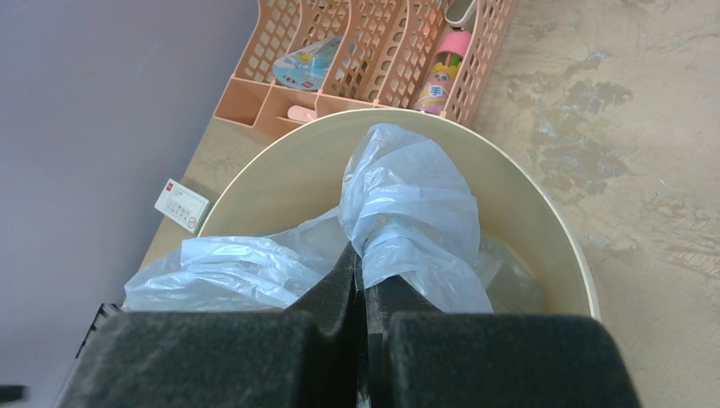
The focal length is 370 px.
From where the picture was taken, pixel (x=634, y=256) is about 348 millimeters away.
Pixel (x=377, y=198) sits 125 millimeters from the camera.
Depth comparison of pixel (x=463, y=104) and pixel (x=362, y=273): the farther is pixel (x=463, y=104).
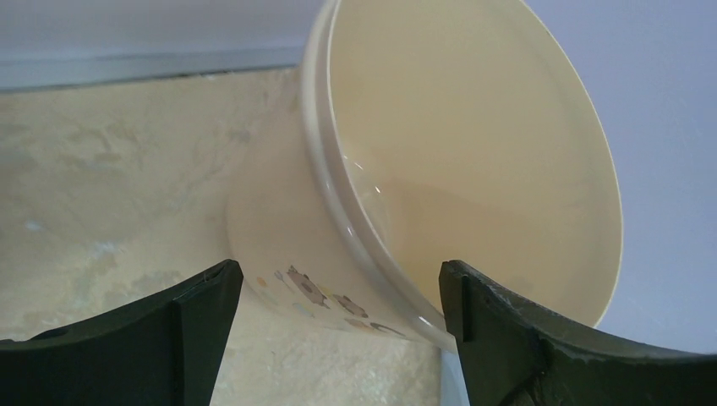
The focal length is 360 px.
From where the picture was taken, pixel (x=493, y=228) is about 316 millimeters away.
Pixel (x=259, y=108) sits 398 millimeters from the camera.
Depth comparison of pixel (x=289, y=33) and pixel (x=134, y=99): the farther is pixel (x=289, y=33).
